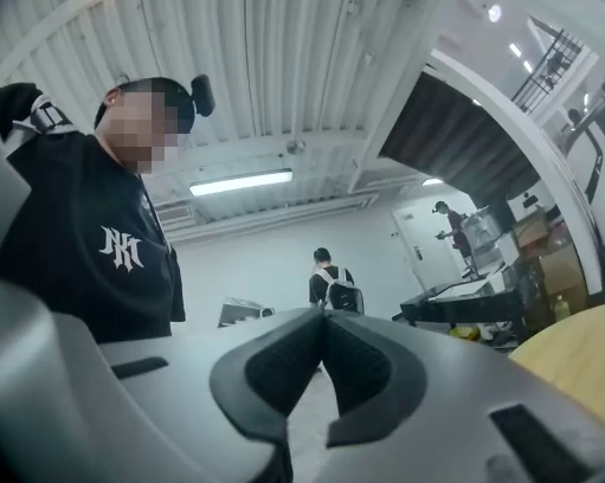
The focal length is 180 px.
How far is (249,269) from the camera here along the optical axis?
2.904m

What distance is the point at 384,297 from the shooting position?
2.875 m

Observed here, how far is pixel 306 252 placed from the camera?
306.0 centimetres

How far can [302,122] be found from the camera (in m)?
1.681

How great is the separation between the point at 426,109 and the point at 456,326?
7.689ft

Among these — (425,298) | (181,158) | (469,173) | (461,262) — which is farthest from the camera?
(461,262)

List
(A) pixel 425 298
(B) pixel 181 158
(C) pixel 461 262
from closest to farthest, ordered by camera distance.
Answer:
(A) pixel 425 298 → (B) pixel 181 158 → (C) pixel 461 262

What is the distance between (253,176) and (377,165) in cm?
176.5

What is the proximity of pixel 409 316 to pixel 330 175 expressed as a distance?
2.264 meters

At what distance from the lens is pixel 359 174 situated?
2.420 m

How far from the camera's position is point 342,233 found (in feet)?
10.581

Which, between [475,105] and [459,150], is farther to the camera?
[459,150]

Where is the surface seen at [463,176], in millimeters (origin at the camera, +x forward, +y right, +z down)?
(1951, 2424, -924)

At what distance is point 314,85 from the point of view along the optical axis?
4.247ft

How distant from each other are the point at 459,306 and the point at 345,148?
7.271ft

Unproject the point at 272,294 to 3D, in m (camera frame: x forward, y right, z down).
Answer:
(2.795, -0.469, 0.830)

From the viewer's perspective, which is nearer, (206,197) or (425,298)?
(425,298)

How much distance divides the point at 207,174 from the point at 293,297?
2136 millimetres

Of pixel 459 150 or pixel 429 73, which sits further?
pixel 459 150

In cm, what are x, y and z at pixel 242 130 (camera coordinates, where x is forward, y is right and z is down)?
(161.0, -65.3, -112.3)

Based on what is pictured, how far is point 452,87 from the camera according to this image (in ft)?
3.584

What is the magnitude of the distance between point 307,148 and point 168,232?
248.6 centimetres

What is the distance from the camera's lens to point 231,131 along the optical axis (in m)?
1.589
